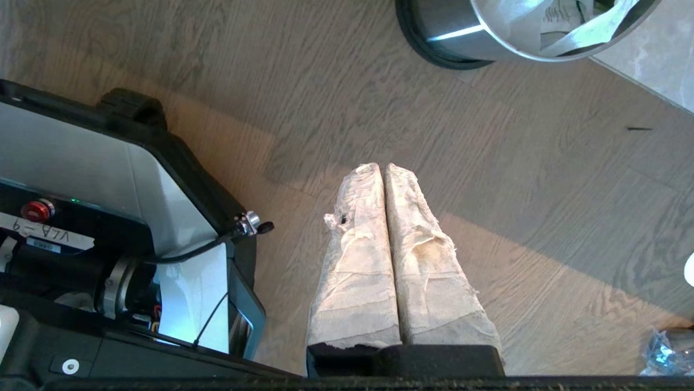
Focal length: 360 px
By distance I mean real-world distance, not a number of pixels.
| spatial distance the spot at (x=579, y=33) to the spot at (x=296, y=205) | 53.6 cm. |
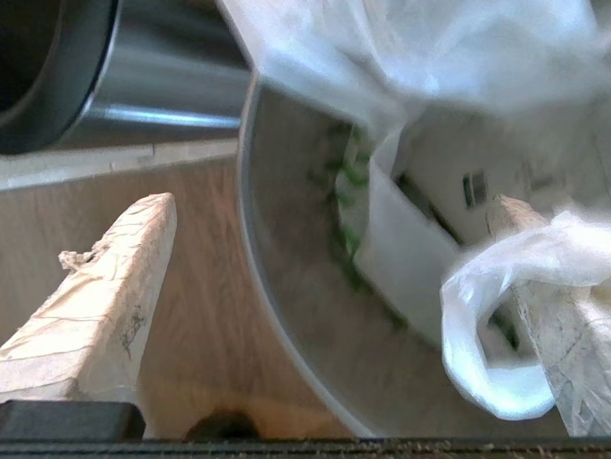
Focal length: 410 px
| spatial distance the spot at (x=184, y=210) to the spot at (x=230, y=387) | 28.8 cm. |
